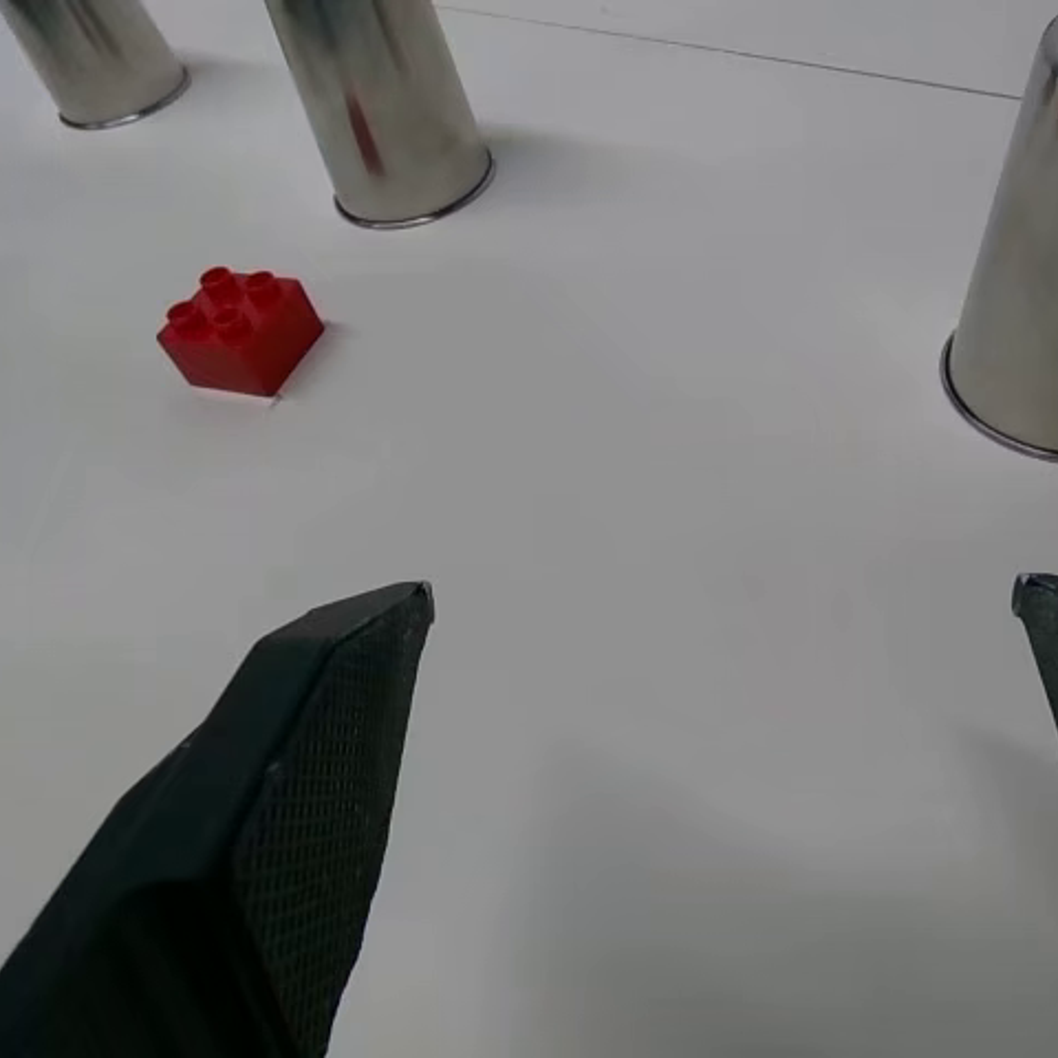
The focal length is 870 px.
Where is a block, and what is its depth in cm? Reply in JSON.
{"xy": [241, 331], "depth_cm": 22.9}
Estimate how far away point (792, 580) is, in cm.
18.2
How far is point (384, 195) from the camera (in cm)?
28.4
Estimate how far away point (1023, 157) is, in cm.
16.6
